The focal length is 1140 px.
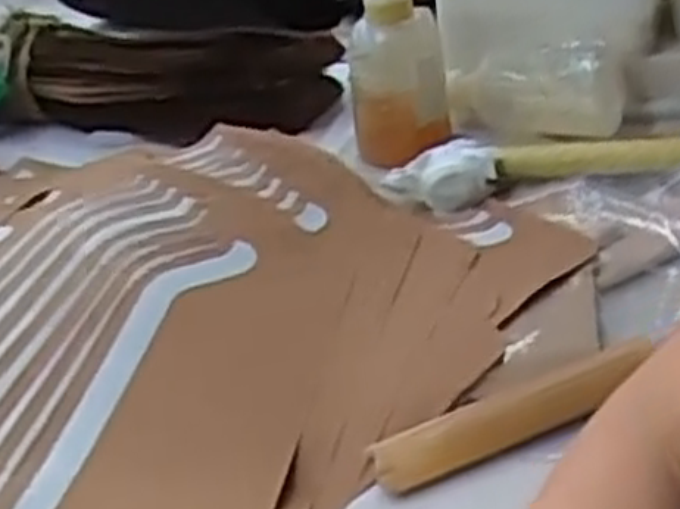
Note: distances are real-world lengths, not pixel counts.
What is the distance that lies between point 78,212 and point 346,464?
23.3 cm

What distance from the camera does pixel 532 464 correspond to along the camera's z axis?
517mm

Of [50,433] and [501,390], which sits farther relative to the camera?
[501,390]

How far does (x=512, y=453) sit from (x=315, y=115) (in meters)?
0.41

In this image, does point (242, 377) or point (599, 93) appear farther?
point (599, 93)

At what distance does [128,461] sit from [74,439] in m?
0.03

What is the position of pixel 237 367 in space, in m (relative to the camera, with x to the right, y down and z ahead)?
(-0.049, 0.054, 0.551)

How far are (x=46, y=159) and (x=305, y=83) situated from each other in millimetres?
197

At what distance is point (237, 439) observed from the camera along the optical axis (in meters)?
0.52

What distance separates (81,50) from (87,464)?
1.461 ft

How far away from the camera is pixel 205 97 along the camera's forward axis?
0.82 m

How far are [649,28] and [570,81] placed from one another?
8.4 cm

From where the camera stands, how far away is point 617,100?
778 millimetres

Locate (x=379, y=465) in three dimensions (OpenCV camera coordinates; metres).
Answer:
(0.018, 0.095, 0.519)

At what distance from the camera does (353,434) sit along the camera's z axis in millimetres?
530

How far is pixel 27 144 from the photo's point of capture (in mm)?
848

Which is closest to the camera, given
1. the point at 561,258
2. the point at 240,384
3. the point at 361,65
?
the point at 240,384

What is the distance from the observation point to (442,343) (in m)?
0.58

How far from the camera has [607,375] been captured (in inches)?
21.94

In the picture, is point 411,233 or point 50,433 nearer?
point 50,433

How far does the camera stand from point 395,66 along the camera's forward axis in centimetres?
75.3

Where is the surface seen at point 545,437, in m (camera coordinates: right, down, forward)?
(0.095, 0.084, 0.528)

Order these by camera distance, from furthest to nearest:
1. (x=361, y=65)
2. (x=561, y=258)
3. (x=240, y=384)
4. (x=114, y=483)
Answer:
(x=361, y=65) > (x=561, y=258) > (x=240, y=384) > (x=114, y=483)
